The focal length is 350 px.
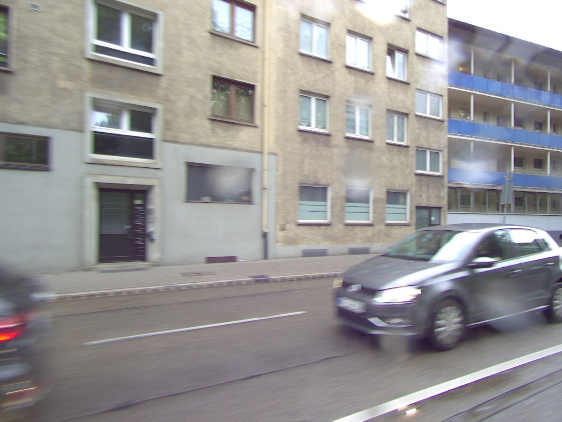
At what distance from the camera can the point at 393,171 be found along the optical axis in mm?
15436

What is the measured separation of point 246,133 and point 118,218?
4894 mm

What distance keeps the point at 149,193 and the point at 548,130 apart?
27.3 metres

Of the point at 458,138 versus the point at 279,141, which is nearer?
the point at 279,141

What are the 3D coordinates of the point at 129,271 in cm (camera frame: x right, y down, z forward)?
(-400, 154, 938)

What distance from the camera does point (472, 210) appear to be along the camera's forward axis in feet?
64.3

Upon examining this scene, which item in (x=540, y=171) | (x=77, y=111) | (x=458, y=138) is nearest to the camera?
(x=77, y=111)

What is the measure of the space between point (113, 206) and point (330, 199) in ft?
25.4

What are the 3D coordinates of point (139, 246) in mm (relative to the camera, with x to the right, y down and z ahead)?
(-4315, 1050, 10877)

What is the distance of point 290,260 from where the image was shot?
469 inches

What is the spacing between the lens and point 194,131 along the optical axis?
447 inches

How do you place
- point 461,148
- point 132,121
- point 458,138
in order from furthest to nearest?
point 461,148
point 458,138
point 132,121

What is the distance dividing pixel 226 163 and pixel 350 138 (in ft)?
18.3

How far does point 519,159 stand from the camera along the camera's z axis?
907 inches

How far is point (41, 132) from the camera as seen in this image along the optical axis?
30.7 ft

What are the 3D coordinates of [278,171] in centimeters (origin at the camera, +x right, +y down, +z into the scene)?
(-8, -141, 1290)

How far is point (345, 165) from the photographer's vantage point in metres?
14.2

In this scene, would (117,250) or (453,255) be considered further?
(117,250)

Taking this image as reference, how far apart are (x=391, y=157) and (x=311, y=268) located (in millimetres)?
7550

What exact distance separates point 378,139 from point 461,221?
8191 millimetres

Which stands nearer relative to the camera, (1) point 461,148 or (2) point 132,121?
(2) point 132,121

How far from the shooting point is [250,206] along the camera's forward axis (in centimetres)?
1235

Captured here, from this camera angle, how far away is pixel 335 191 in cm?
1403
